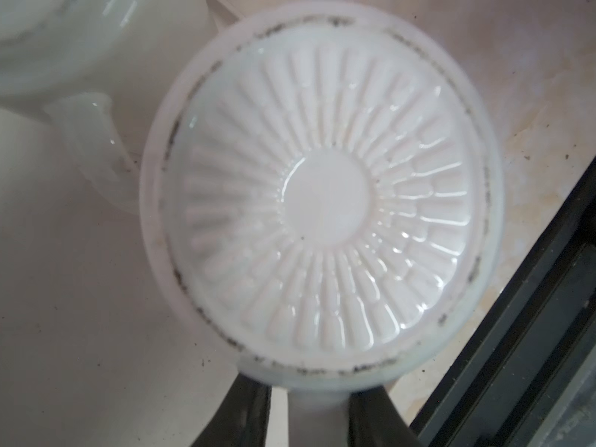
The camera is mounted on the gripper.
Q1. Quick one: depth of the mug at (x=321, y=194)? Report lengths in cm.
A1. 6.2 centimeters

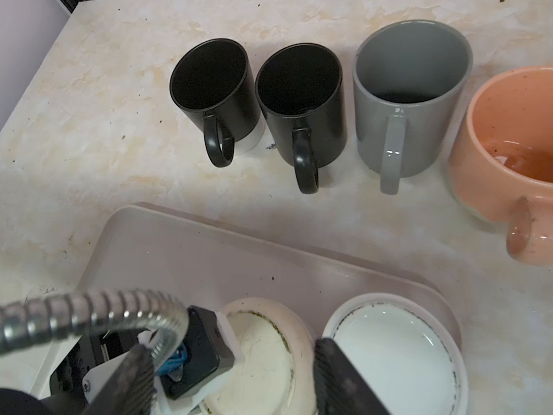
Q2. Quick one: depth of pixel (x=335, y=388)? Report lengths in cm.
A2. 8.4 centimeters

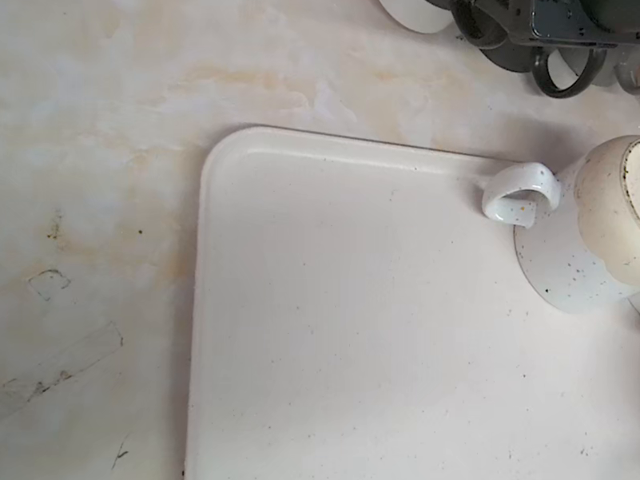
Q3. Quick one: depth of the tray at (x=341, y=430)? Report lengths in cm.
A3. 28.3 centimeters

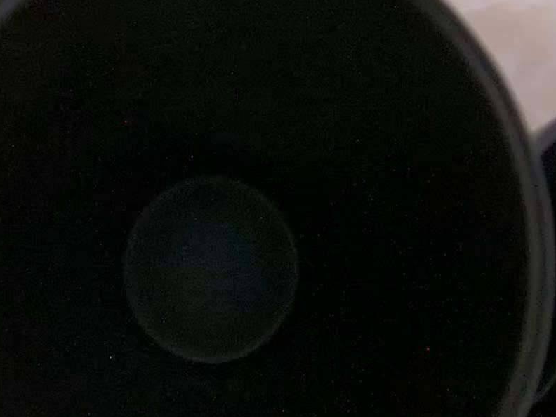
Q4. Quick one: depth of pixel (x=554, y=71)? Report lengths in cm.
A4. 20.2 centimeters

